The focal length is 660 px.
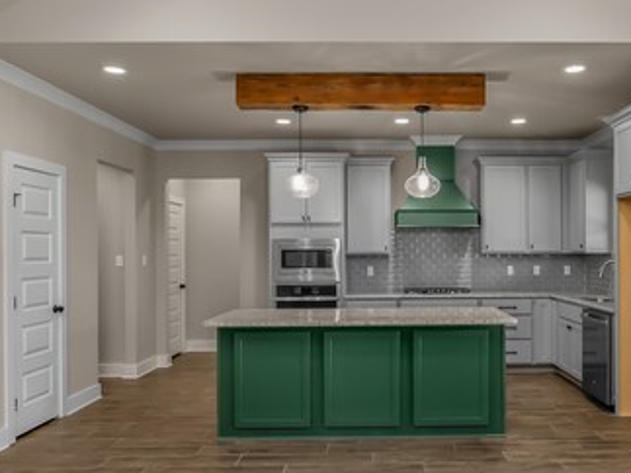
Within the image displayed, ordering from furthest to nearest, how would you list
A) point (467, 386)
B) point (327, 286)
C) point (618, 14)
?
1. point (327, 286)
2. point (467, 386)
3. point (618, 14)

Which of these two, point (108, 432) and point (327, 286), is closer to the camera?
point (108, 432)

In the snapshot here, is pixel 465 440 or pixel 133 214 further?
pixel 133 214

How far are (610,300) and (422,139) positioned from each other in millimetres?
2680

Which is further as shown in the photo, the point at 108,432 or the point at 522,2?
the point at 108,432

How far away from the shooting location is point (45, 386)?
5625mm

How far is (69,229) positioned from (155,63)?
75.6 inches

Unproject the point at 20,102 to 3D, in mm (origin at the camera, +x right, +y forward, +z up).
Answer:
(-2154, 5274, 980)

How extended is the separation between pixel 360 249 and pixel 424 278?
0.97 metres

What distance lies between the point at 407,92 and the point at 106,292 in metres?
4.52

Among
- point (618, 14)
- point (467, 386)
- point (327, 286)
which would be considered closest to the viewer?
point (618, 14)

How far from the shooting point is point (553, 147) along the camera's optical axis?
7.66 m

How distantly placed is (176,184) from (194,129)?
1.96 metres

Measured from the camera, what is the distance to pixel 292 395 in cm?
486

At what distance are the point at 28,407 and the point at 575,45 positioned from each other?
15.6 ft

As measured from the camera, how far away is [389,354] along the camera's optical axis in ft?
15.8

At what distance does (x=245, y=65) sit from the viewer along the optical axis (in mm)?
4779

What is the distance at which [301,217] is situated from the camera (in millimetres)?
7394

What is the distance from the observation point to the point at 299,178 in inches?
204

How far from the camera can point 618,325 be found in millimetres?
5179

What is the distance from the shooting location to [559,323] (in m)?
6.97

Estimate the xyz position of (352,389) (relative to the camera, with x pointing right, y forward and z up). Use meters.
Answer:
(0.28, 4.83, -1.13)

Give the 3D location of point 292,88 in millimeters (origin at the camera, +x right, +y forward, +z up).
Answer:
(-151, 4991, 1077)
